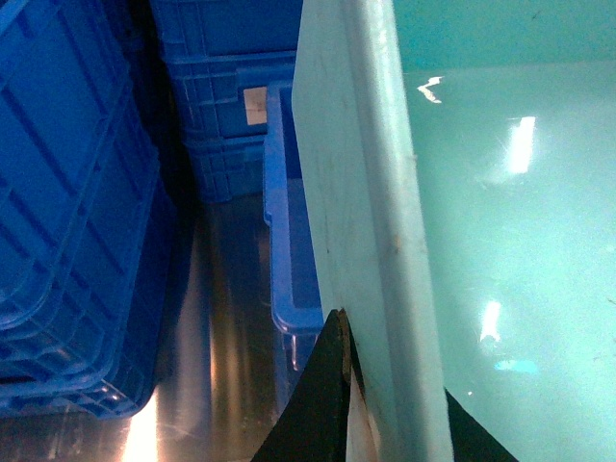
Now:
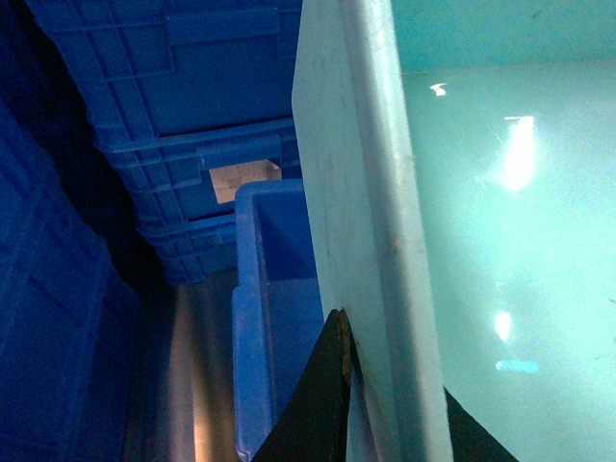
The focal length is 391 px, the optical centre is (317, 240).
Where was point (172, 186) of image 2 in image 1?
[214, 101]
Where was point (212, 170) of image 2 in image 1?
[245, 91]
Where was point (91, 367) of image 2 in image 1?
[141, 239]
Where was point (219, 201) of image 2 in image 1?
[249, 123]
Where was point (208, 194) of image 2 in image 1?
[241, 114]
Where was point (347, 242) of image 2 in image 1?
moved
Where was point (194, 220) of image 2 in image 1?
[228, 138]
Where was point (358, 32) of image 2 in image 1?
on the gripper
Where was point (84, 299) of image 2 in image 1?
[140, 184]
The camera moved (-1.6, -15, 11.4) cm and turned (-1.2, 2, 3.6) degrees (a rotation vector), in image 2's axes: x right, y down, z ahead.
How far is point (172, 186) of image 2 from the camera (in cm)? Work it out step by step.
In image 1: (214, 101)
Lens distortion: small
Corrected for the turn = (214, 101) rotated by (1.2, -2, -3.6) degrees = (189, 98)
Shift in y = 98 - 186 = -88 px
Pixels from centre = 98 - 240 = -142 px
Depth = (focal length * move down - pixels from centre * move ahead) / shift = (391 * (-15) - (-142) * 11.4) / (-88) = (-5865 - (-1618.8)) / (-88) = -4246.2 / (-88) = 48.3 cm
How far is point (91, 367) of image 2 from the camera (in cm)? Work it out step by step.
In image 1: (141, 239)
Lens distortion: small
Corrected for the turn = (141, 239) rotated by (1.2, -2, -3.6) degrees = (124, 242)
Shift in y = 242 - 367 = -125 px
Pixels from centre = 242 - 240 = 2 px
Depth = (focal length * move down - pixels from centre * move ahead) / shift = (391 * (-15) - 2 * 11.4) / (-125) = (-5865 - 22.8) / (-125) = -5887.8 / (-125) = 47.1 cm
